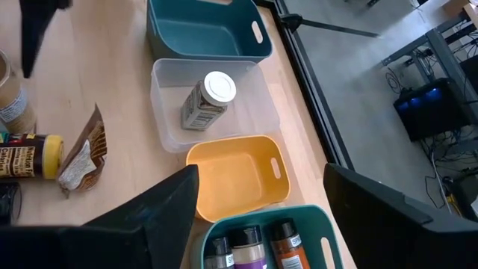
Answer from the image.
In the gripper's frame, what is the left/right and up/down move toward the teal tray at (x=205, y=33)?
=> left 3.0 in and up 3.0 in
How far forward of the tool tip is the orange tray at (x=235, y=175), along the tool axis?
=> 10.0 in
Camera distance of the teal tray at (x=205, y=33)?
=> 18.8 in
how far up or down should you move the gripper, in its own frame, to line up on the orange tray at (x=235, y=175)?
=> down 5.8 in
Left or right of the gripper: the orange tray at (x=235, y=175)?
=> left
